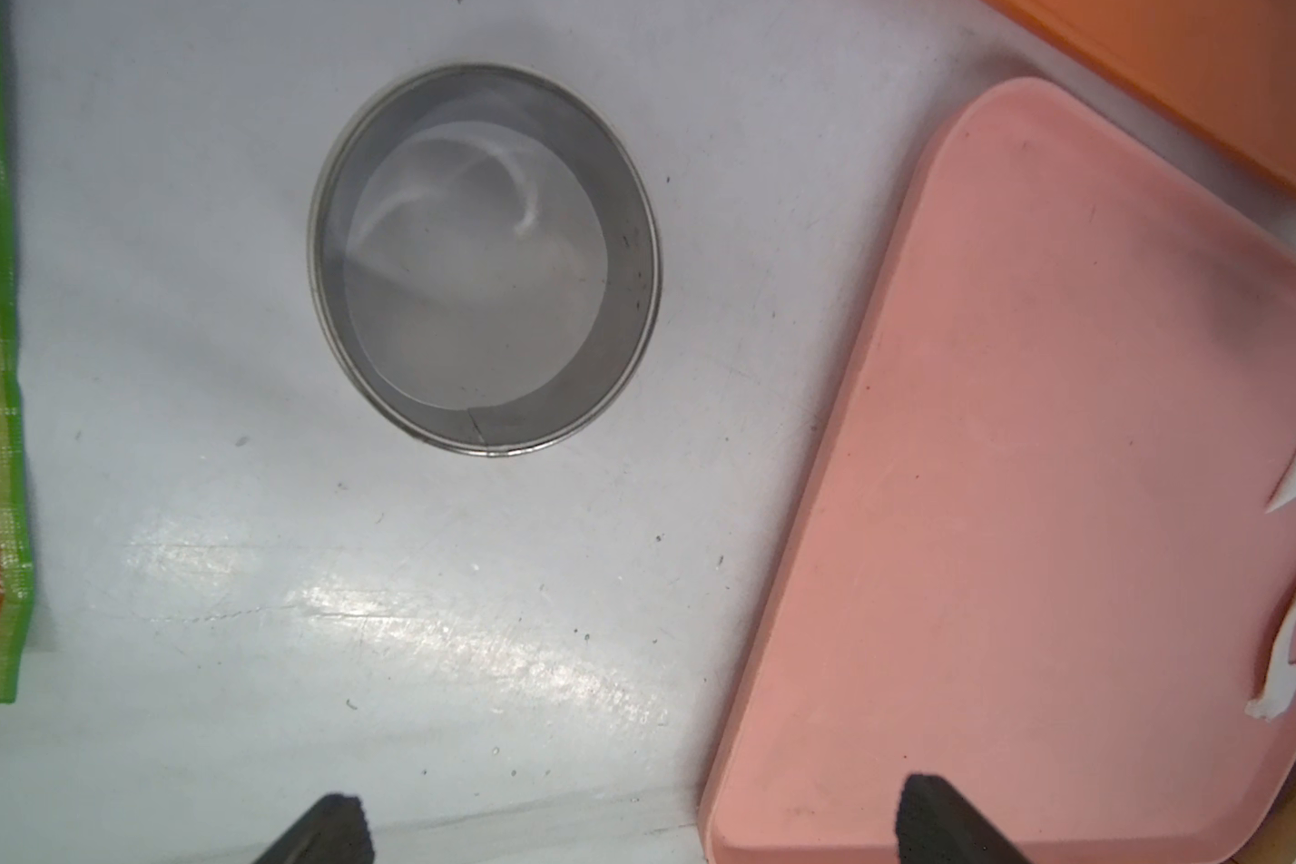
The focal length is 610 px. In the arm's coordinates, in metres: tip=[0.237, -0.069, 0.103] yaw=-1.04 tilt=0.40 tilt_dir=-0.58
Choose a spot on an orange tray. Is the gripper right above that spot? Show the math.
Orange tray: at (1176, 5)
Where the gripper would land: (479, 563)
Gap right in the picture ~ 0.232 m
Gap up in the picture ~ 0.151 m
Picture right, in the arm's axes = (cos(yaw), sin(yaw)) = (cos(-1.04), sin(-1.04)) = (0.506, -0.862)
Picture up, in the arm's axes = (-sin(yaw), cos(yaw)) = (0.862, 0.506)
Move = gap right * picture right + gap up * picture up = 0.232 * (0.506, -0.862) + 0.151 * (0.862, 0.506) = (0.248, -0.124) m
Target = tip + move = (0.237, -0.069) + (0.248, -0.124) = (0.485, -0.193) m
Distance to move = sqrt(0.248**2 + (-0.124)**2) = 0.277 m
Lined up (within 0.02 m)? 0.277 >= 0.02, so no
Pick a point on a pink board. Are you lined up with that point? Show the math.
Pink board: at (1037, 576)
Where the gripper would land: (479, 563)
Gap right in the picture ~ 0.230 m
Gap up in the picture ~ -0.041 m
Picture right, in the arm's axes = (cos(yaw), sin(yaw)) = (cos(-1.04), sin(-1.04)) = (0.506, -0.862)
Picture up, in the arm's axes = (-sin(yaw), cos(yaw)) = (0.862, 0.506)
Move = gap right * picture right + gap up * picture up = 0.230 * (0.506, -0.862) + (-0.041) * (0.862, 0.506) = (0.081, -0.219) m
Target = tip + move = (0.237, -0.069) + (0.081, -0.219) = (0.318, -0.288) m
Distance to move = sqrt(0.081**2 + (-0.219)**2) = 0.233 m
Lined up (within 0.02 m)? 0.233 >= 0.02, so no
